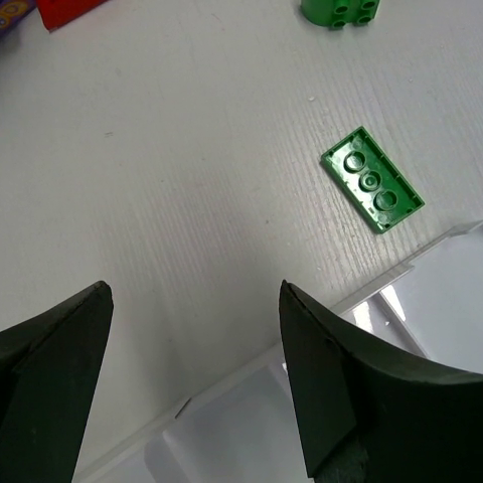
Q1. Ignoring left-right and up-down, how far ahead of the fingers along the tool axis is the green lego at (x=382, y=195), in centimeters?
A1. 10.4

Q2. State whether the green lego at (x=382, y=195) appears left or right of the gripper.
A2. right

